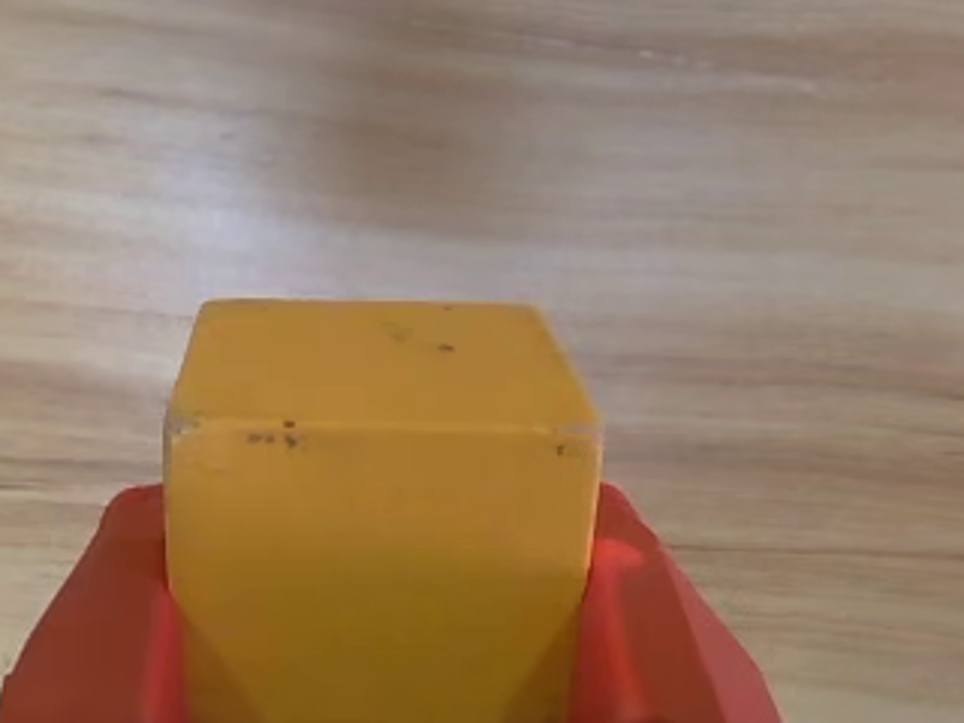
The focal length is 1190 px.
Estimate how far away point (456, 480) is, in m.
0.111
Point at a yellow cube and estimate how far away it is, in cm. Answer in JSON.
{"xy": [381, 465], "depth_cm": 11.1}
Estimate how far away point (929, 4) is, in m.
0.210
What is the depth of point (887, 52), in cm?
21.3
